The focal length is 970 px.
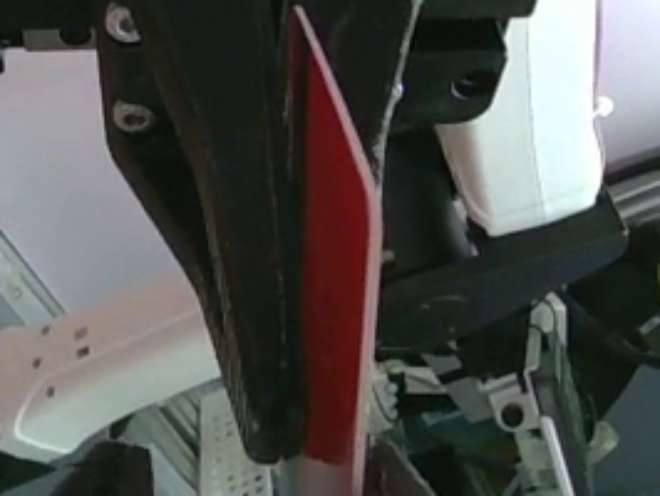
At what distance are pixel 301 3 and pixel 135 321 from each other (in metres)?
0.385

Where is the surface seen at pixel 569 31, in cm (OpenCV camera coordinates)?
(7.6, -7.0, 31.5)

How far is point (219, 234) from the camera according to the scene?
112 millimetres

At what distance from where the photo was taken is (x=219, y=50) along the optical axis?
117 millimetres

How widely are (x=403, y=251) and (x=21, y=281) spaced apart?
1.750 ft

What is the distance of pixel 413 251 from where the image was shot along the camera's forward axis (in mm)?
424

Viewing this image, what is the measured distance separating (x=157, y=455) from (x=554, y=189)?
2.268 ft

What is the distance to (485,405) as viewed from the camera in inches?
40.58

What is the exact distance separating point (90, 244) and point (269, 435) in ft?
2.603

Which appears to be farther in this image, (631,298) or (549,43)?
(631,298)

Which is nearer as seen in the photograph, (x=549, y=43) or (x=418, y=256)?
(x=549, y=43)

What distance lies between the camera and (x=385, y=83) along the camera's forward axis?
119 mm

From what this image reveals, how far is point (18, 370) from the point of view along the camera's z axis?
1.670 feet

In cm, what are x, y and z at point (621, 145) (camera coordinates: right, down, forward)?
(24.4, -8.9, 83.9)

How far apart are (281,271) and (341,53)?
2.9cm

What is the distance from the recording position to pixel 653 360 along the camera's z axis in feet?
2.662

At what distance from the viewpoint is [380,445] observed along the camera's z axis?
0.093m

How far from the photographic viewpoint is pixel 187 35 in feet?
0.385

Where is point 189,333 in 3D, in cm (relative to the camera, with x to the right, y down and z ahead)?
(-6.8, 4.0, 47.1)

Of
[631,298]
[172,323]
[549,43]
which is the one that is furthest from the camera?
[631,298]

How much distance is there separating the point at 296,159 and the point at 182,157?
0.044m

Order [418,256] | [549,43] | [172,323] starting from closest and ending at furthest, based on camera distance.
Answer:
[549,43] < [418,256] < [172,323]
